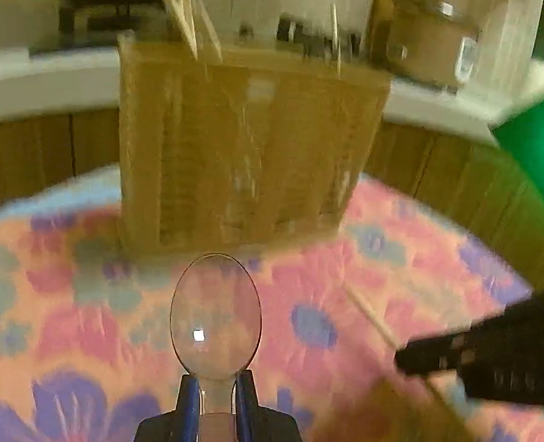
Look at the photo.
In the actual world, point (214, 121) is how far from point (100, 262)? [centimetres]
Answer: 12 centimetres
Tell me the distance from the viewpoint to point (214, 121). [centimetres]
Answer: 21 centimetres
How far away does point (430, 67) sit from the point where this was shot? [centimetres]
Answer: 92 centimetres
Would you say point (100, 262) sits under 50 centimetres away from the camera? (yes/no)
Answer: Yes
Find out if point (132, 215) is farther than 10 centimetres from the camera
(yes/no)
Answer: Yes
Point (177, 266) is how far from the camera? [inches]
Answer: 10 inches
